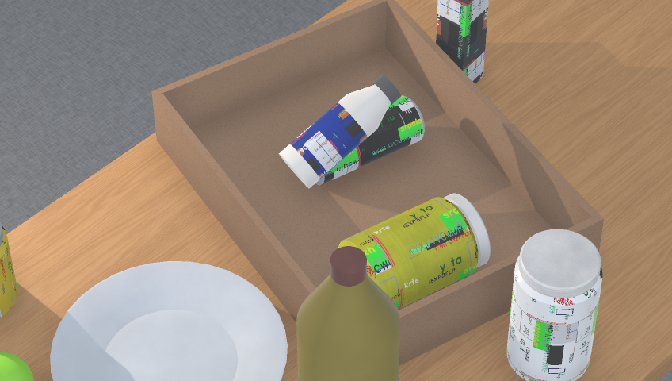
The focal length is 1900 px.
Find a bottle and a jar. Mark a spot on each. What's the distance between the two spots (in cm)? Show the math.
Bottle: pixel (339, 131), depth: about 194.3 cm
Jar: pixel (554, 306), depth: about 175.1 cm
Gap in the image plane: about 26.0 cm
Depth gap = 194.3 - 175.1 = 19.2 cm
Distance = sqrt(gap in the image plane^2 + depth gap^2) = sqrt(26.0^2 + 19.2^2) = 32.3 cm
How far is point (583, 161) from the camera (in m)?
2.054
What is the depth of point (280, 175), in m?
2.037
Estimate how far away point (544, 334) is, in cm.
178.4
